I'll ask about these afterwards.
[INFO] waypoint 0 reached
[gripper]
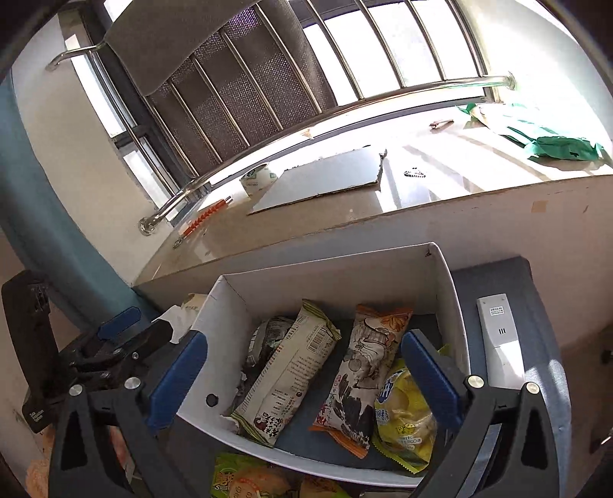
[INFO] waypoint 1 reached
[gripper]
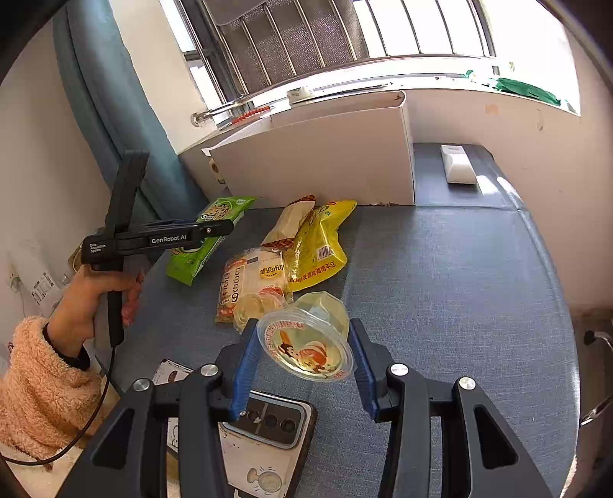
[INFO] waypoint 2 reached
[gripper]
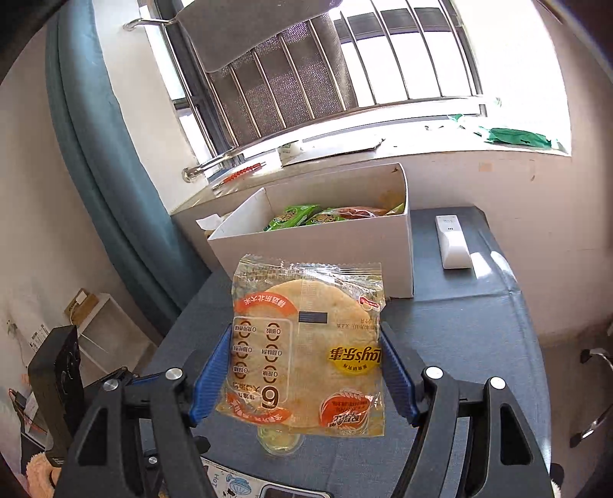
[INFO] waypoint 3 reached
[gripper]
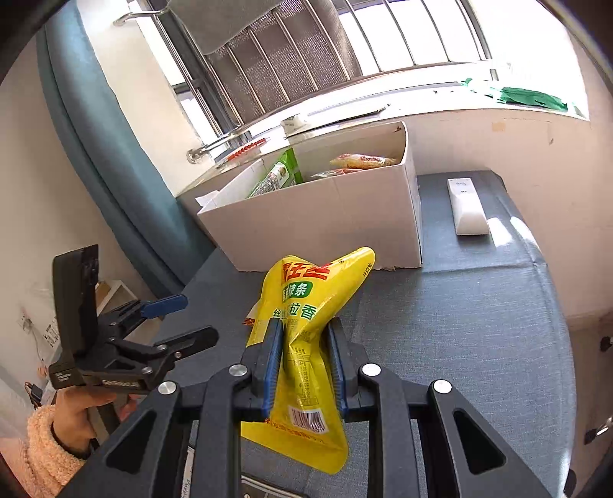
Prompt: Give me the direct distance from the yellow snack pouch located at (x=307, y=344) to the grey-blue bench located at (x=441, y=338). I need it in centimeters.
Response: 14.0 cm

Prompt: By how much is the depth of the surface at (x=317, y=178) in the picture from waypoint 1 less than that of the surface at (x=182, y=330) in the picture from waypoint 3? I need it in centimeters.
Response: 4.5 cm

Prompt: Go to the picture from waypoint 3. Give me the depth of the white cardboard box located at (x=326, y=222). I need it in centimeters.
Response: 23.5 cm

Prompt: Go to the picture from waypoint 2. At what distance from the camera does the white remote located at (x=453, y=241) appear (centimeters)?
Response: 29.5 cm

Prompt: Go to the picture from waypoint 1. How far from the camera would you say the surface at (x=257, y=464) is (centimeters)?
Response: 10.8 cm

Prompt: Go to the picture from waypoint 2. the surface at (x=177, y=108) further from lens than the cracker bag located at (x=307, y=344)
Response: yep

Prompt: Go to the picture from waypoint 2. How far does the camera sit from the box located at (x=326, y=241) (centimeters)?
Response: 26.4 cm

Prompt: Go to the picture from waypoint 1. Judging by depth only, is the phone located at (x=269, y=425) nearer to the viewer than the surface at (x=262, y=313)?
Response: yep

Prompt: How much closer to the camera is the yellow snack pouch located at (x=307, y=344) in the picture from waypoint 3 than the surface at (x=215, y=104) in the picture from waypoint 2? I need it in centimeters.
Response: 74.3 cm

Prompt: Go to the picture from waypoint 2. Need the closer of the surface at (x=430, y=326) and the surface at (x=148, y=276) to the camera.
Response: the surface at (x=430, y=326)

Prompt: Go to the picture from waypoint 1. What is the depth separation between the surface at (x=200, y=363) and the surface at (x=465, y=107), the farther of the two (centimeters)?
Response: 11.1 cm

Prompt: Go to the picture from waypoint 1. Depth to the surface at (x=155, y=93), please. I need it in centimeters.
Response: 55.8 cm

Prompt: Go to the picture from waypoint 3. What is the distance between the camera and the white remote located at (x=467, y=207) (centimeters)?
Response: 23.2 cm

